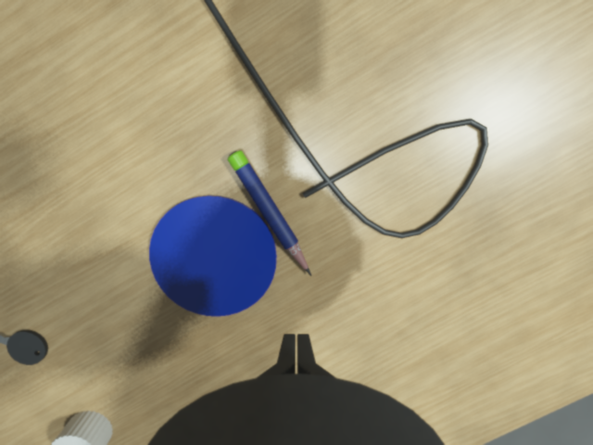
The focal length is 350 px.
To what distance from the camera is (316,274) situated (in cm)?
24.1

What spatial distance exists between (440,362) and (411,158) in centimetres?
15.5

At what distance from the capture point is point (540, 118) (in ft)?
0.72

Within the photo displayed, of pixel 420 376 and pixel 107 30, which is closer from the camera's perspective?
pixel 107 30

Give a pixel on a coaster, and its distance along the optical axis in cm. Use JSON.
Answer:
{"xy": [213, 256], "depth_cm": 23.2}

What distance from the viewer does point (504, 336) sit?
0.26 meters

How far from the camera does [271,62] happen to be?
0.21m

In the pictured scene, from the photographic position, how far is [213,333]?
25.0cm

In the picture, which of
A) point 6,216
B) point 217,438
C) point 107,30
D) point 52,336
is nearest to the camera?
point 217,438

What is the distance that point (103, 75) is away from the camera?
209 millimetres

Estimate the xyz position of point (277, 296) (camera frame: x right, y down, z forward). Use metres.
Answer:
(-0.013, 0.052, 0.244)

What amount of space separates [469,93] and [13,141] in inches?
11.27

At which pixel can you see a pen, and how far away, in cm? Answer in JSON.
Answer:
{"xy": [267, 207], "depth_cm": 21.8}

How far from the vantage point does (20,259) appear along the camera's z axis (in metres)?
0.23

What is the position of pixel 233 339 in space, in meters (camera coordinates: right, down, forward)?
(-0.046, 0.085, 0.252)

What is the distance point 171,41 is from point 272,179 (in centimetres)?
10.1

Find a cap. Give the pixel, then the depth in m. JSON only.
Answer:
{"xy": [85, 430], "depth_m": 0.248}

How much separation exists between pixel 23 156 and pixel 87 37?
85 mm

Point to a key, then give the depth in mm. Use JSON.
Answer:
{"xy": [25, 346], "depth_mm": 246}

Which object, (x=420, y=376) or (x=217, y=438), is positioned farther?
(x=420, y=376)

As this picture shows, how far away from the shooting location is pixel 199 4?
0.658 feet
